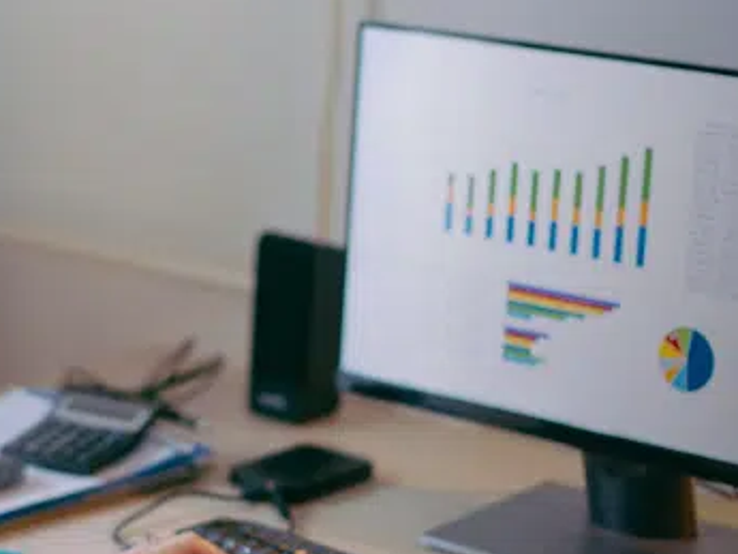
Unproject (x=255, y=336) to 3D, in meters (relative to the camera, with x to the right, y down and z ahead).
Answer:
(-0.11, 0.06, 2.10)

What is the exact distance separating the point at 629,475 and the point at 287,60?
2.42 feet

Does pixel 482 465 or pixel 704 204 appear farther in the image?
pixel 482 465

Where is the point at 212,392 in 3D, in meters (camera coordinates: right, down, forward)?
(-0.16, 0.12, 2.20)

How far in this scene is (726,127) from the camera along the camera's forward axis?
1657mm

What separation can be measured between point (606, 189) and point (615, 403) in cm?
18

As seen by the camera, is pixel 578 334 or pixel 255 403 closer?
pixel 578 334

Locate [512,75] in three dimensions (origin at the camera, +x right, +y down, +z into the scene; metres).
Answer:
(0.12, -0.17, 1.76)

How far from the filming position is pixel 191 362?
232cm

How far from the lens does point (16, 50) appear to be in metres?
2.59

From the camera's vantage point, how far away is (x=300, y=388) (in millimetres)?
2075

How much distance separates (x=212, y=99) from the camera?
2.42 m

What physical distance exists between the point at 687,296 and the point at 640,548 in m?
0.24

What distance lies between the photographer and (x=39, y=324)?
8.73 ft

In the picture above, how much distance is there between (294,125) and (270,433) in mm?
432

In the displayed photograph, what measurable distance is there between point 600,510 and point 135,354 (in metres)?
0.67

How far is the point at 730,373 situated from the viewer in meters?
1.69

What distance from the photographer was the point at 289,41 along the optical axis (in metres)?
2.34

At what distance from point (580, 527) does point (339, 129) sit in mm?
644

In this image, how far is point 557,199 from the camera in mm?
1746

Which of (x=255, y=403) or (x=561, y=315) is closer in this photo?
(x=561, y=315)
